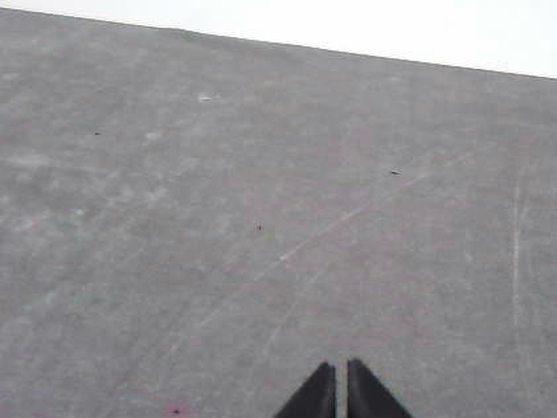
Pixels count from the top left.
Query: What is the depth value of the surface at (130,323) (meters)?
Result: 0.296 meters
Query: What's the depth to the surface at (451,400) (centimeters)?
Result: 26.1 centimeters
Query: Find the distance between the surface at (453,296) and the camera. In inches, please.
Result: 12.8 inches
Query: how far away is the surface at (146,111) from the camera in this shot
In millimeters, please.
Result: 515 millimeters
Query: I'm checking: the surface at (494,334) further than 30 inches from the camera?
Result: nope
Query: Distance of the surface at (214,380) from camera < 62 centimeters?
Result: yep
